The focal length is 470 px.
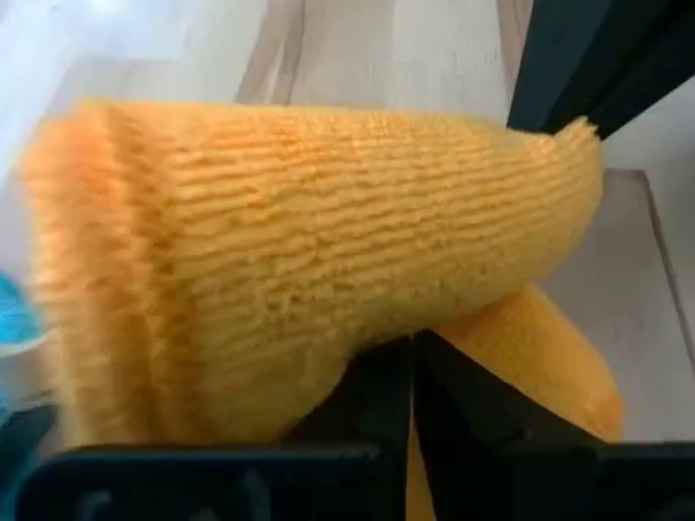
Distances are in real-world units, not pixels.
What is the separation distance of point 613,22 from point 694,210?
87 mm

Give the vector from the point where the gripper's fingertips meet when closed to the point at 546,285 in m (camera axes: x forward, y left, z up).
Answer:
(0.032, -0.046, 0.012)

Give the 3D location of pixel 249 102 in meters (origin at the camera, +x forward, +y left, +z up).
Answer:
(0.180, 0.037, 0.060)

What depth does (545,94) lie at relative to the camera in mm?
102

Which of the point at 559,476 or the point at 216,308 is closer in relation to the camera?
the point at 559,476

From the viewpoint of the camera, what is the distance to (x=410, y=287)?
0.078 m

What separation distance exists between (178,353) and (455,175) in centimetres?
5.4

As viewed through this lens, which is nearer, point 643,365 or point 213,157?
point 213,157

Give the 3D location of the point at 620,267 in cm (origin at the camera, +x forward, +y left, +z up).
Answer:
(14.0, -8.4, -0.2)

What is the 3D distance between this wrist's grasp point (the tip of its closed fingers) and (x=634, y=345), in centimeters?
7.1

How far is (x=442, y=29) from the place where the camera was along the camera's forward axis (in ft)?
0.636

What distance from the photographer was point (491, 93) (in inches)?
6.88

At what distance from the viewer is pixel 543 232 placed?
94mm

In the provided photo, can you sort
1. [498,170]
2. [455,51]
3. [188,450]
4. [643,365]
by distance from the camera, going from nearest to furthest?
[188,450] < [498,170] < [643,365] < [455,51]

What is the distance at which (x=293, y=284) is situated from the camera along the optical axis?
6.7 cm

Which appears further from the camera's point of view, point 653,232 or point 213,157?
point 653,232

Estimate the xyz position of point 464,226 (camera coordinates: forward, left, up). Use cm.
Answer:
(8.2, -2.1, 0.6)

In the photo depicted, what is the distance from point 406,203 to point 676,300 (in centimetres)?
10.9

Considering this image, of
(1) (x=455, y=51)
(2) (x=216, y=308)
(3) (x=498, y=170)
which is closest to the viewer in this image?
(2) (x=216, y=308)

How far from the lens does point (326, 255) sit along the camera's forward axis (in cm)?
6.9

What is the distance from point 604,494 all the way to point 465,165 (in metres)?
0.063

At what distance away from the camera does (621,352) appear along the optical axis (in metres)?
0.129

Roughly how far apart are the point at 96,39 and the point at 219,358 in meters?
0.199

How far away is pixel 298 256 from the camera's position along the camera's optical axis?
0.221ft

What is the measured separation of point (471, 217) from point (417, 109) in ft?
0.333

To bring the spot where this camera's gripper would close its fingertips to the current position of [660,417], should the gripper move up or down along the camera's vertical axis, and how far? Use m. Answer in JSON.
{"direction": "down", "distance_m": 0.022}

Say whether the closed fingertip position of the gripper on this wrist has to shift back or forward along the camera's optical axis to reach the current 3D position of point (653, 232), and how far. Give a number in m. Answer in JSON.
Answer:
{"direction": "forward", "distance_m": 0.035}
